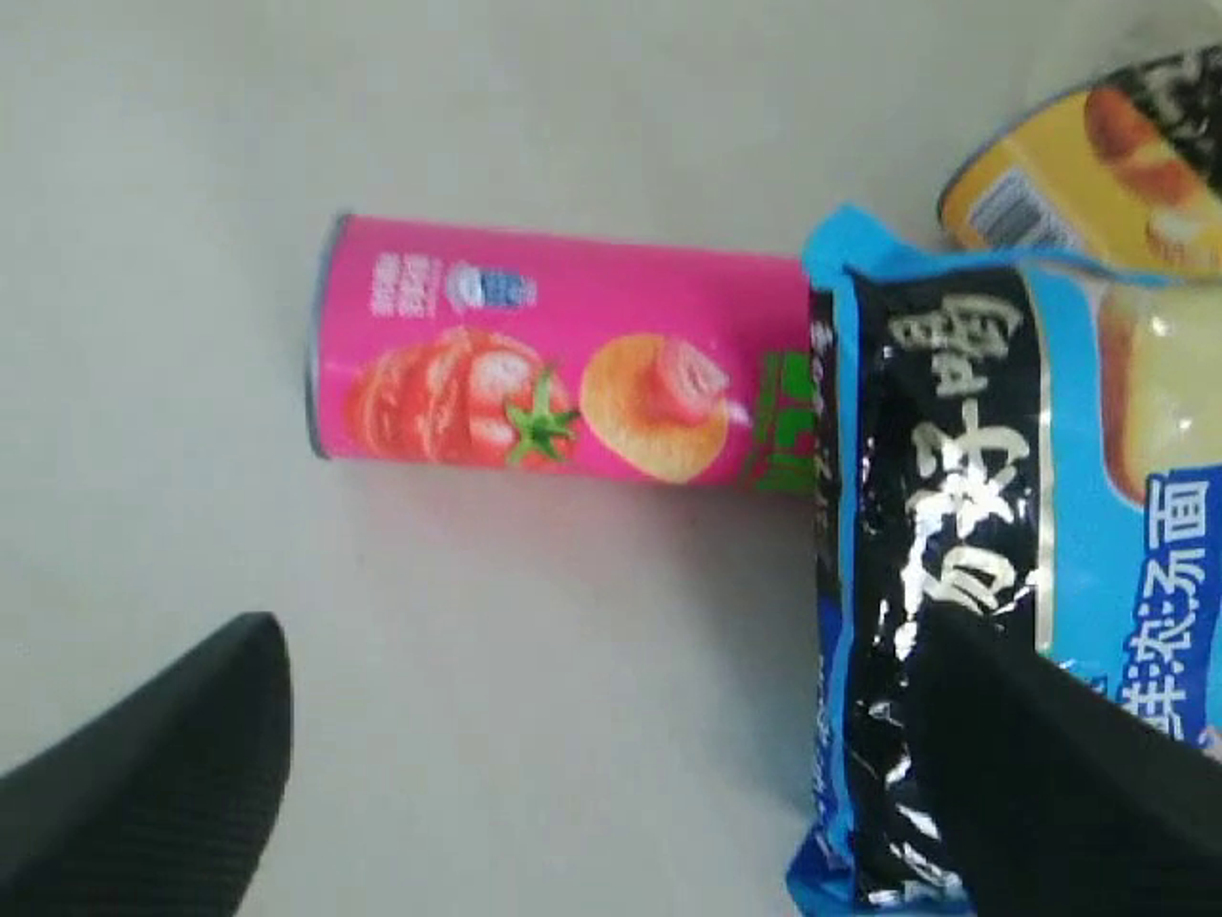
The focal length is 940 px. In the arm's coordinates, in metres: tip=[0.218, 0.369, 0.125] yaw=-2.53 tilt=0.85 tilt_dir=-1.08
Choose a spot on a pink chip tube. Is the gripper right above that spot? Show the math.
Pink chip tube: pixel (554, 373)
Going straight down, the gripper lands at: (521, 788)
Error right in the image ≈ -0.001 m
Error up in the image ≈ 0.085 m
Image right, in the arm's axes = (cos(yaw), sin(yaw)) = (cos(-2.53), sin(-2.53)) = (-0.819, -0.574)
Image up, in the arm's axes = (-sin(yaw), cos(yaw)) = (0.574, -0.819)
Move = error right × image right + error up × image up = -0.001 × (-0.819, -0.574) + 0.085 × (0.574, -0.819) = (0.050, -0.069) m
Goal = tip + move = (0.218, 0.369) + (0.050, -0.069) = (0.268, 0.300) m
Length of the move = √(0.050² + (-0.069)²) = 0.085 m
Lined up (within 0.02 m)? 0.085 ≥ 0.02, so no
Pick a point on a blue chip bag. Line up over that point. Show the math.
Blue chip bag: pixel (1011, 574)
Going straight down, the gripper lands at: (521, 788)
Error right in the image ≈ 0.094 m
Error up in the image ≈ 0.035 m
Image right, in the arm's axes = (cos(yaw), sin(yaw)) = (cos(-2.53), sin(-2.53)) = (-0.819, -0.574)
Image up, in the arm's axes = (-sin(yaw), cos(yaw)) = (0.574, -0.819)
Move = error right × image right + error up × image up = 0.094 × (-0.819, -0.574) + 0.035 × (0.574, -0.819) = (-0.057, -0.083) m
Goal = tip + move = (0.218, 0.369) + (-0.057, -0.083) = (0.161, 0.286) m
Length of the move = √((-0.057)² + (-0.083)²) = 0.101 m
Lined up already (within 0.02 m)? 0.101 ≥ 0.02, so no
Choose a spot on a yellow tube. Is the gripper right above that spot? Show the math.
Yellow tube: pixel (1100, 165)
Going straight down, the gripper lands at: (521, 788)
Error right in the image ≈ 0.158 m
Error up in the image ≈ 0.169 m
Image right, in the arm's axes = (cos(yaw), sin(yaw)) = (cos(-2.53), sin(-2.53)) = (-0.819, -0.574)
Image up, in the arm's axes = (-sin(yaw), cos(yaw)) = (0.574, -0.819)
Move = error right × image right + error up × image up = 0.158 × (-0.819, -0.574) + 0.169 × (0.574, -0.819) = (-0.032, -0.229) m
Goal = tip + move = (0.218, 0.369) + (-0.032, -0.229) = (0.186, 0.140) m
Length of the move = √((-0.032)² + (-0.229)²) = 0.231 m
Lined up (within 0.02 m)? 0.231 ≥ 0.02, so no
